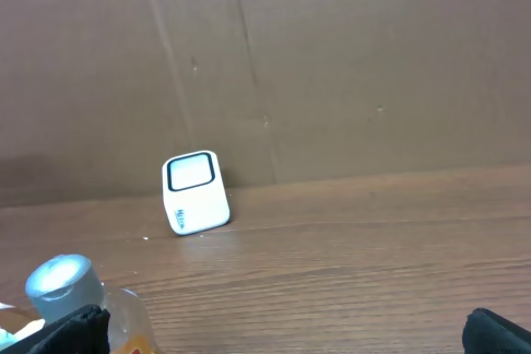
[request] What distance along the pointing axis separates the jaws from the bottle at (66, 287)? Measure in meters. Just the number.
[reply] 0.070
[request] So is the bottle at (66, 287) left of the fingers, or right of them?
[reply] left
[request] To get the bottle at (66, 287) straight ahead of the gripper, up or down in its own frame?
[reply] down
